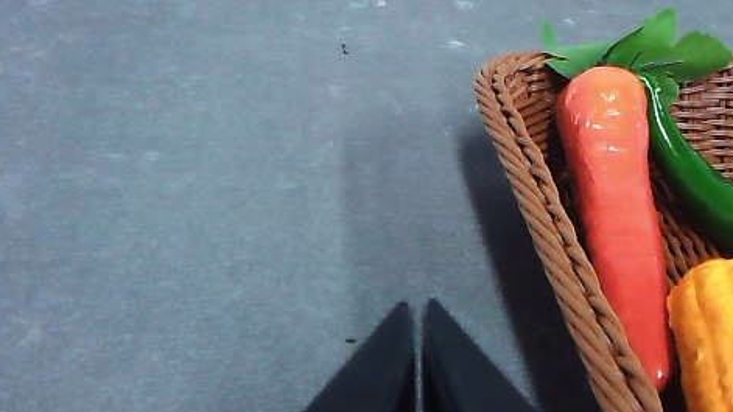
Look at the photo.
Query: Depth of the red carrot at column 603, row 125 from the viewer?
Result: 295 millimeters, roughly.
